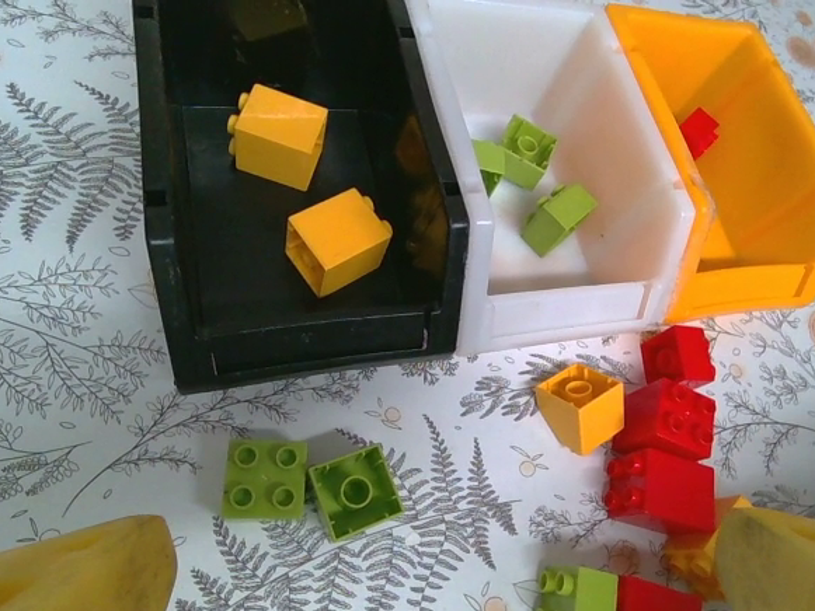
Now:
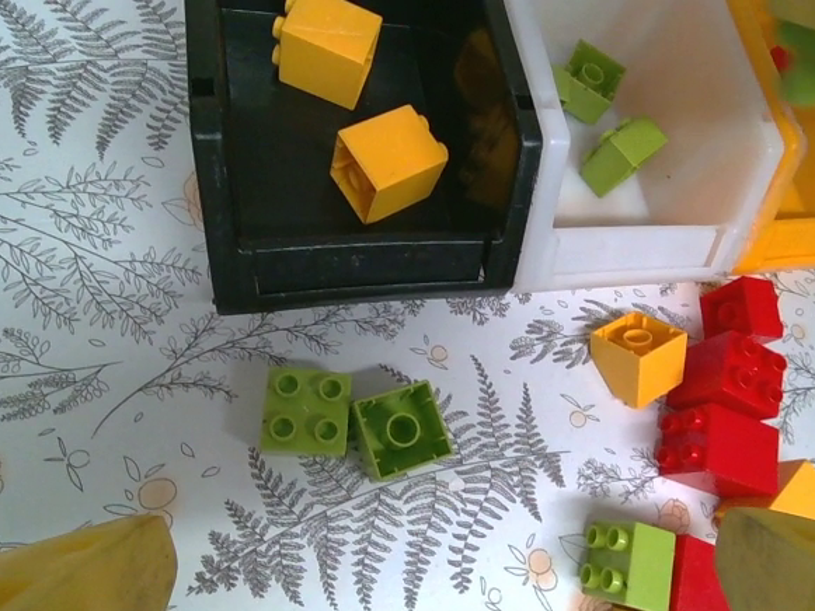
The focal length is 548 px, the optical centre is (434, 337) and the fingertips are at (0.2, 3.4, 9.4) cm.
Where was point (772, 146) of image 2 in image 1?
[684, 211]
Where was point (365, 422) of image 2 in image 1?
[320, 487]
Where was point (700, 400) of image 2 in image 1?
[639, 445]
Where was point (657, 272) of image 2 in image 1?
[593, 327]
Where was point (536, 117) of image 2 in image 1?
[463, 201]
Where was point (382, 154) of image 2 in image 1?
[329, 236]
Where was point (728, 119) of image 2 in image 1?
[646, 187]
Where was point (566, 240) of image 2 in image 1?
[501, 306]
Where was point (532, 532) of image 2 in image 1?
[486, 581]
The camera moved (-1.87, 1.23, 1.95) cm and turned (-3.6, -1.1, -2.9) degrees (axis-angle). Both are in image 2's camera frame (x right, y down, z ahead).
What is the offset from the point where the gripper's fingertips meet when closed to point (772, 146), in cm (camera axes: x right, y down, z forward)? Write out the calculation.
In image 1: (684, 211)
Lens distortion: small
With the camera's turn undone = (684, 211) rotated by (3.6, 1.1, 2.9) degrees = (708, 186)
Parallax in x = 708 − 772 = -64 px
Pixels from centre = 708 − 434 = 274 px
Depth = (focal length × move right − pixels from centre × move ahead) / parallax = (548 × (-1.87) − 274 × 1.95) / (-64) = (-1024.76 − 534.3) / (-64) = -1559.06 / (-64) = 24.4 cm
Right of the camera ≈ 15.2 cm
Down from the camera ≈ -8.6 cm
Offset = (right, down, depth) − fingertips = (15.2, -8.6, 24.4) − (0.2, 3.4, 9.4) = (15.0, -12.0, 15.0) cm
Would closing now pinch that exact spot? no
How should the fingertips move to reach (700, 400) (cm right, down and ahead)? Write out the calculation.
In image 1: (639, 445)
Lens distortion: small
With the camera's turn undone = (639, 445) rotated by (3.6, 1.1, 2.9) degrees = (644, 421)
Parallax in x = 644 − 700 = -56 px
Pixels from centre = 644 − 434 = 210 px
Depth = (focal length × move right − pixels from centre × move ahead) / parallax = (548 × (-1.87) − 210 × 1.95) / (-56) = (-1024.76 − 409.5) / (-56) = -1434.26 / (-56) = 25.6 cm
Right of the camera = (x − centre x) × depth / focal length = (700 − 434) × 25.6 / 548 = 12.4 cm
Down from the camera = (y − centre y) × depth / focal length = (400 − 337) × 25.6 / 548 = 2.9 cm
Offset = (right, down, depth) − fingertips = (12.4, 2.9, 25.6) − (0.2, 3.4, 9.4) = (12.2, -0.5, 16.2) cm
Would closing now pinch that exact spot? no
